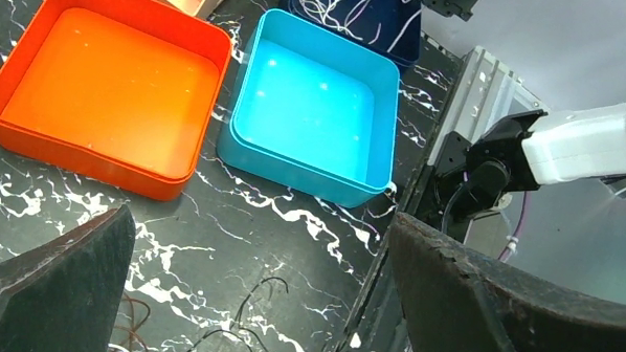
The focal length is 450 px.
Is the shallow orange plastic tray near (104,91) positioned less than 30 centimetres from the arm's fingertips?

No

